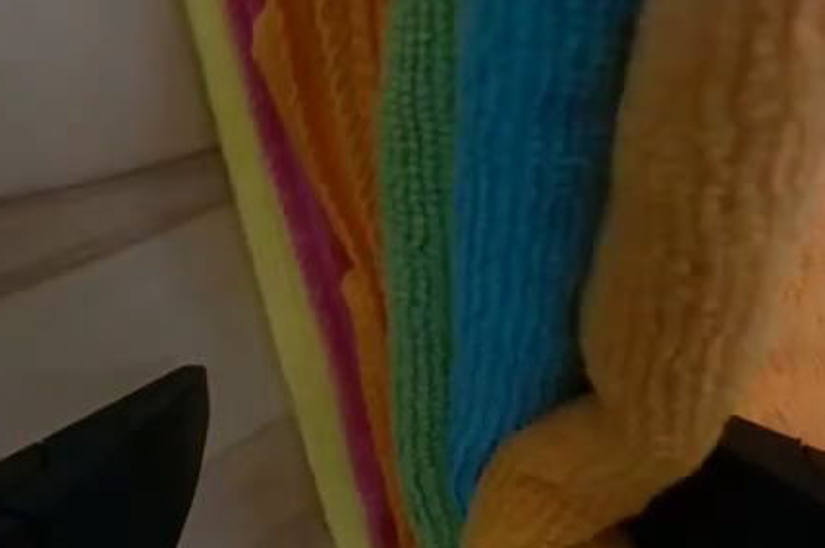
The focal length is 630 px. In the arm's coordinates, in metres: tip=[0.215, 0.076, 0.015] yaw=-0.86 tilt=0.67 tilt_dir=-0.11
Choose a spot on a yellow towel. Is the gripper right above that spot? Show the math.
Yellow towel: at (296, 334)
Where the gripper would land: (379, 396)
Error right in the image ≈ -0.013 m
Error up in the image ≈ 0.011 m
Image right, in the arm's axes = (cos(yaw), sin(yaw)) = (cos(-0.86), sin(-0.86)) = (0.652, -0.758)
Image up, in the arm's axes = (-sin(yaw), cos(yaw)) = (0.758, 0.652)
Move = error right × image right + error up × image up = -0.013 × (0.652, -0.758) + 0.011 × (0.758, 0.652) = (0.000, 0.017) m
Target = tip + move = (0.215, 0.076) + (0.000, 0.017) = (0.215, 0.093) m
Length of the move = √(0.000² + 0.017²) = 0.017 m
Lined up (within 0.02 m)? 0.017 < 0.02, so yes
